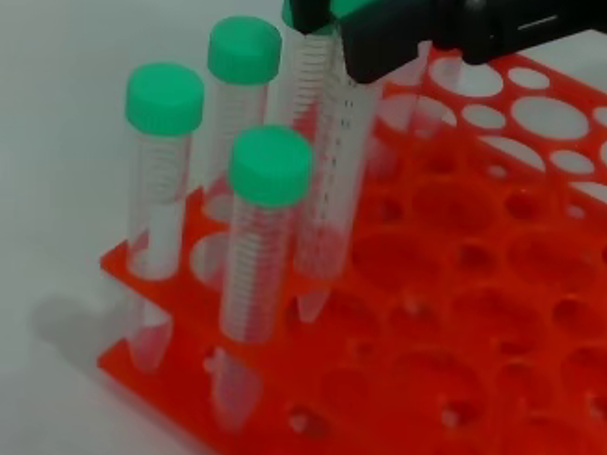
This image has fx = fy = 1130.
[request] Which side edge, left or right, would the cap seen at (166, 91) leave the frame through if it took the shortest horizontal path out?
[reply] Left.
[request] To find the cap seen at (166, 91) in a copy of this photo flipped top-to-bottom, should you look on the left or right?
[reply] Left.
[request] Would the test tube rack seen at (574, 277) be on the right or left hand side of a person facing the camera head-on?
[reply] Left.
